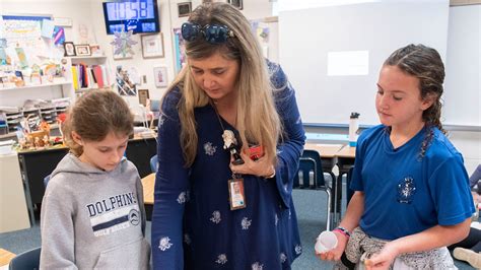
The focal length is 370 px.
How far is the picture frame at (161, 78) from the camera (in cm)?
544.9
